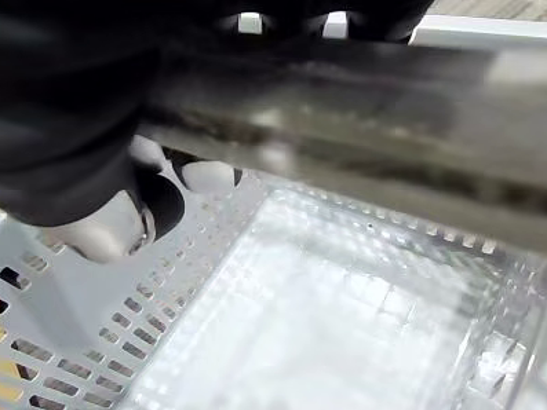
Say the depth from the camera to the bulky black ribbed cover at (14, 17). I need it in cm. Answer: That's 4 cm.
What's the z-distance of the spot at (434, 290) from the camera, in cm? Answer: 34 cm or so.
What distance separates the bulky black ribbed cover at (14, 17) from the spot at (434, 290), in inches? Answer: It comes to 13 in.
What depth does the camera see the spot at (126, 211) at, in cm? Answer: 10 cm, roughly.
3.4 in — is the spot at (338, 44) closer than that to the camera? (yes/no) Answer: yes
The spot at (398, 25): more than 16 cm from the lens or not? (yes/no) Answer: no
